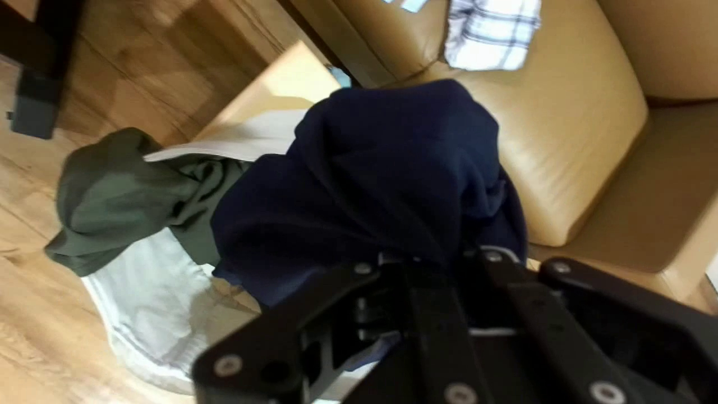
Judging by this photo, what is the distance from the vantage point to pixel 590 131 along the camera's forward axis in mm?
1056

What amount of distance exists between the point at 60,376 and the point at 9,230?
0.365 meters

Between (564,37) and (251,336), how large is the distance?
44.64 inches

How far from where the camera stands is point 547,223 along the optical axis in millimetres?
1035

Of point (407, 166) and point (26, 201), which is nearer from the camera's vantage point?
point (407, 166)

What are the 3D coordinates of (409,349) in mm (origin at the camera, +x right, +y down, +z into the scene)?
(10, 32, 91)

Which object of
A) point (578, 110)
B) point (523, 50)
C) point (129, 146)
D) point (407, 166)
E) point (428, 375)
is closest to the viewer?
point (428, 375)

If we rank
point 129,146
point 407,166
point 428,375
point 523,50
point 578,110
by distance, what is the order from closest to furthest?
point 428,375
point 407,166
point 129,146
point 523,50
point 578,110

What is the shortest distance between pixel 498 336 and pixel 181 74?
1.212 metres

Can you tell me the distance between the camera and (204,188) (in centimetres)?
52.1

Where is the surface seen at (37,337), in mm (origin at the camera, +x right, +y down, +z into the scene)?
(-763, 316, 968)

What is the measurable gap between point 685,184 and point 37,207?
156.6 cm

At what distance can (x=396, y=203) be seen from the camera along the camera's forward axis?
13.7 centimetres

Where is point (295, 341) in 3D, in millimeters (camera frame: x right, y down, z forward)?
(-15, 31, 91)

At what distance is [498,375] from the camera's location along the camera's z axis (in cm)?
8.4

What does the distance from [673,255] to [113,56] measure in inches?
55.75

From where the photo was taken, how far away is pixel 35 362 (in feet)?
3.181

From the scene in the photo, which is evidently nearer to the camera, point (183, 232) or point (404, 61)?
point (183, 232)

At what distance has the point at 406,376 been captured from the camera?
0.275 ft

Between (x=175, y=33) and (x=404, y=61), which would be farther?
(x=175, y=33)

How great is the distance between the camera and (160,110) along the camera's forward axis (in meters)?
1.109

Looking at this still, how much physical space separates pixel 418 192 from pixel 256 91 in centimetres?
68.8

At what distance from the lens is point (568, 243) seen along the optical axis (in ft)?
3.582
